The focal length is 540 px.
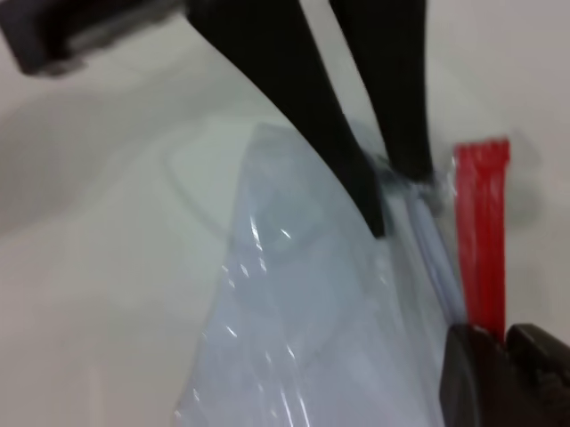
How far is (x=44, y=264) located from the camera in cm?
36.2

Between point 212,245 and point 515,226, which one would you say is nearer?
point 515,226

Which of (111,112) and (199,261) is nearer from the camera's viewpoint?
(199,261)

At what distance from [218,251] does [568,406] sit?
23.7 cm

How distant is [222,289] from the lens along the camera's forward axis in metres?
0.307

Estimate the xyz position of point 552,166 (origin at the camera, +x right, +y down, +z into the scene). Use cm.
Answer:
(13.8, -2.6, 27.7)

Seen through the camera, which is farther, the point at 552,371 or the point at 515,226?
the point at 515,226

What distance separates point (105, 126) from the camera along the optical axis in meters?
0.394

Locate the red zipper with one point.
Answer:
[481,231]

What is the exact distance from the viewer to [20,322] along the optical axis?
34.9cm

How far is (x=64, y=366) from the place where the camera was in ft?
1.070

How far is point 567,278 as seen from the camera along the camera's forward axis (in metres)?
0.254

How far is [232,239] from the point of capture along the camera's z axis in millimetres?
321

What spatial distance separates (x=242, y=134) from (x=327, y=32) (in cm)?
8.9

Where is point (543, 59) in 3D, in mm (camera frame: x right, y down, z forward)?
(146, -88, 303)

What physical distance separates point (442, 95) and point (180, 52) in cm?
19.4

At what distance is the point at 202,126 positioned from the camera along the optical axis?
1.196 feet

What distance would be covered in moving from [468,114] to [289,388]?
17.8 centimetres
